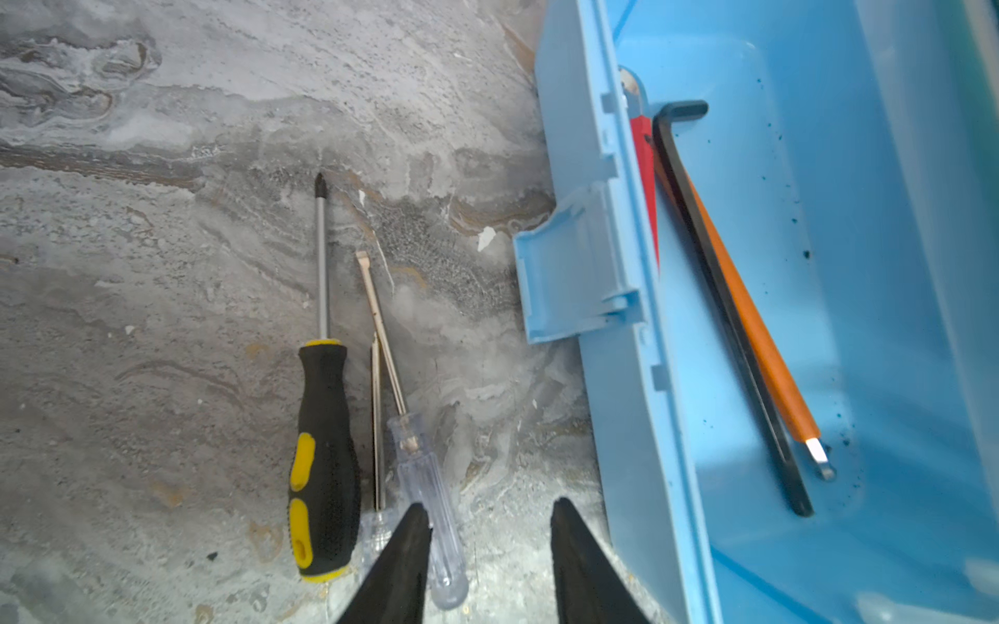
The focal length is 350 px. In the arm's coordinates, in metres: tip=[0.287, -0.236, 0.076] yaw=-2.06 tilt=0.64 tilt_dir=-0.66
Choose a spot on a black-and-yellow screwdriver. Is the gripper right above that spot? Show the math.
Black-and-yellow screwdriver: at (324, 482)
Spot straight below the gripper: (467, 467)
Error right in the picture ~ -0.055 m
Error up in the picture ~ 0.003 m
Picture right, in the arm's axes = (cos(yaw), sin(yaw)) = (cos(-2.06), sin(-2.06)) = (-0.470, -0.883)
Picture up, in the arm's axes = (-sin(yaw), cos(yaw)) = (0.883, -0.470)
Move = error right * picture right + error up * picture up = -0.055 * (-0.470, -0.883) + 0.003 * (0.883, -0.470) = (0.028, 0.047) m
Target = tip + move = (0.287, -0.236) + (0.028, 0.047) = (0.315, -0.189) m
Distance to move = sqrt(0.028**2 + 0.047**2) = 0.055 m
Lined up (within 0.02 m)? 0.055 >= 0.02, so no
